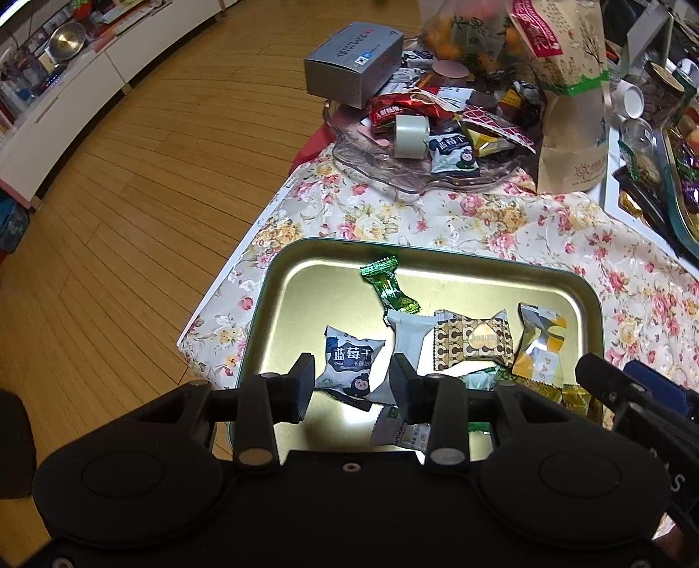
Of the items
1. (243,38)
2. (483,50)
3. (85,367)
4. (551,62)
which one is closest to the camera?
(551,62)

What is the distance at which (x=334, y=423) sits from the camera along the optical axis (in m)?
0.25

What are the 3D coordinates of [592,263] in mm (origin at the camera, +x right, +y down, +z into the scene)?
(260, -23, 284)

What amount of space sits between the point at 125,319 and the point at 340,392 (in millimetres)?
692

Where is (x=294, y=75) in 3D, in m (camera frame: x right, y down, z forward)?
(-0.199, -0.712, 0.936)

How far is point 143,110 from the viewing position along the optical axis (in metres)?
1.02

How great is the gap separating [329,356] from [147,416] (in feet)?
0.62

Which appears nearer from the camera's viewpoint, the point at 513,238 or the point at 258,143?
the point at 513,238

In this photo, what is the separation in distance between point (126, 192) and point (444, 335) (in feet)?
3.42

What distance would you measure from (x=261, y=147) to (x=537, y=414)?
2.926 feet

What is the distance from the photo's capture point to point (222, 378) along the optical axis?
0.926 feet

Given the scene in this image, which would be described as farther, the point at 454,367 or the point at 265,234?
the point at 265,234

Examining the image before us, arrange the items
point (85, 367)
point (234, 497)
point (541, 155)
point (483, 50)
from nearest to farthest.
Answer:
point (234, 497), point (541, 155), point (483, 50), point (85, 367)

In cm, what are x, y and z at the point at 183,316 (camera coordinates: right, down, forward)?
(-37.5, 7.0, 64.9)

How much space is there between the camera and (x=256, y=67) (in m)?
0.99

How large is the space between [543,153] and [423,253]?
0.583ft

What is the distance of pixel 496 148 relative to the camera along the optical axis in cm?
30.1

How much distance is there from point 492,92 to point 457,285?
0.30m

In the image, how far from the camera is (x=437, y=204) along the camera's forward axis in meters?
0.31

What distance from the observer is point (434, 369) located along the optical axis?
26.4 cm

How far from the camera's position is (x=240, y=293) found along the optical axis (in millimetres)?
305

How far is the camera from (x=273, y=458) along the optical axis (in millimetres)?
60

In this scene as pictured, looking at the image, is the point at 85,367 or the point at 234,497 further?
the point at 85,367
